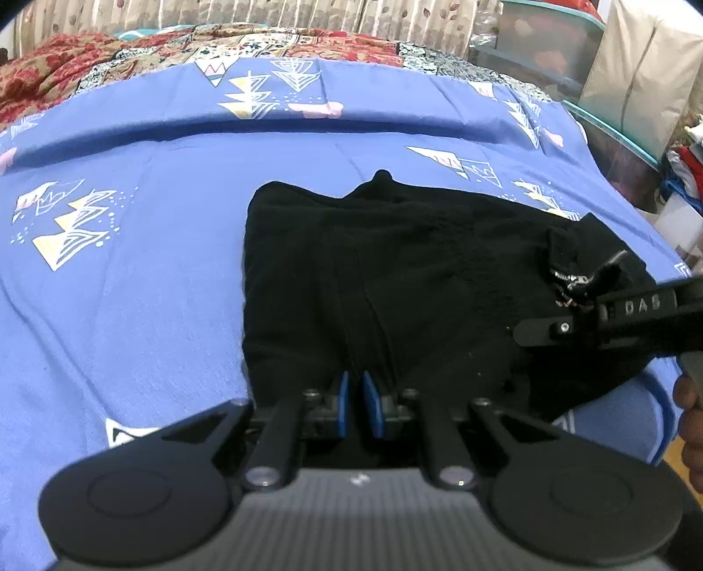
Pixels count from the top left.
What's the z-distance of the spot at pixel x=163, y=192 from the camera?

About 275 millimeters

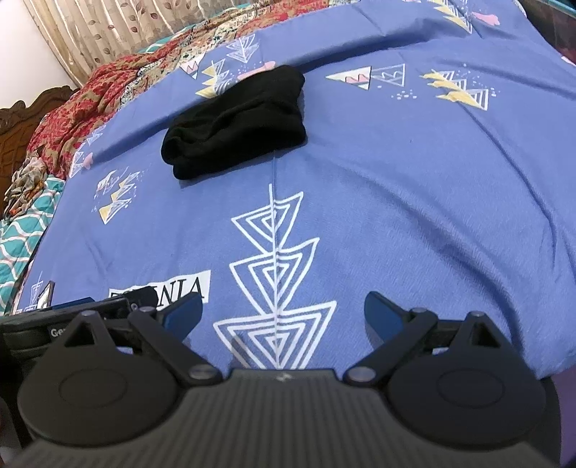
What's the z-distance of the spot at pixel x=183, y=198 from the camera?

About 347 millimeters

